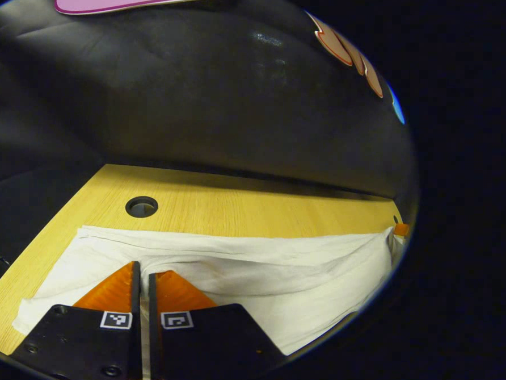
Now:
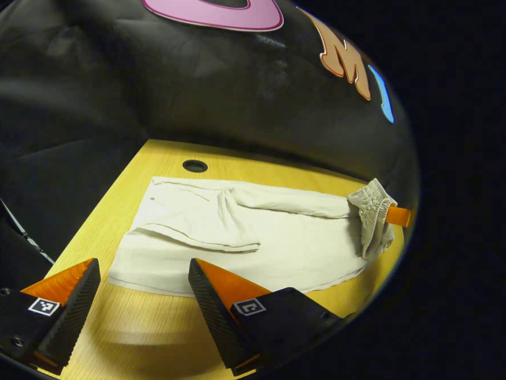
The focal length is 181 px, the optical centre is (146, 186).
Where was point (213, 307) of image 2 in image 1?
on the gripper
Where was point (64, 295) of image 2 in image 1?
on the gripper
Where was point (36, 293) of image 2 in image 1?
on the gripper
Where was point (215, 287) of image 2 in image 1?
on the gripper
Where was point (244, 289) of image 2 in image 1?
on the gripper
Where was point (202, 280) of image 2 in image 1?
on the gripper
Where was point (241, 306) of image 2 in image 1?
on the gripper
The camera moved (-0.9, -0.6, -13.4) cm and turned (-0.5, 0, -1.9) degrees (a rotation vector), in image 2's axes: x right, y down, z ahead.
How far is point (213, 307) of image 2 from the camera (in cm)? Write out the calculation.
Same point in image 1: it moves with the camera, so can't triangulate
Depth ≈ 7.8 cm
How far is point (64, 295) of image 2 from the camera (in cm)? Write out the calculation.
Same point in image 1: it moves with the camera, so can't triangulate
Depth ≈ 8.1 cm
